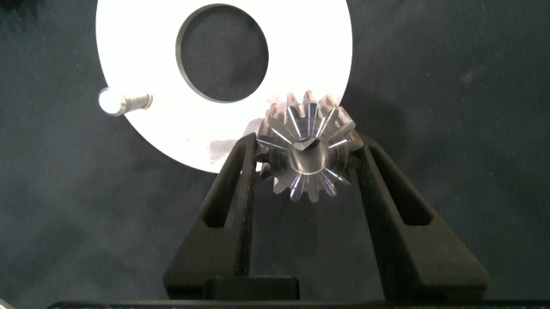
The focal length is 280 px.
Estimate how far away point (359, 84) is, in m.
0.16
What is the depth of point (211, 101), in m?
0.16
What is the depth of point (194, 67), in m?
0.16
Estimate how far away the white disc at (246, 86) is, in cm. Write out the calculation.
Real size: about 13.4 cm
Edges: (109, 86), (345, 86)
Size in pixels = 345 - 109 = 236 px
Depth = focal length * real size / size in pixels = 280 * 13.4 / 236 = 15.9 cm
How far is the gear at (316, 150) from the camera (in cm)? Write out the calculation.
Real size: about 3.7 cm
Edges: (260, 129), (347, 162)
Size in pixels = sqrt((347 - 260)^2 + (162 - 129)^2) = 93 px
Depth = focal length * real size / size in pixels = 280 * 3.7 / 93 = 11.1 cm
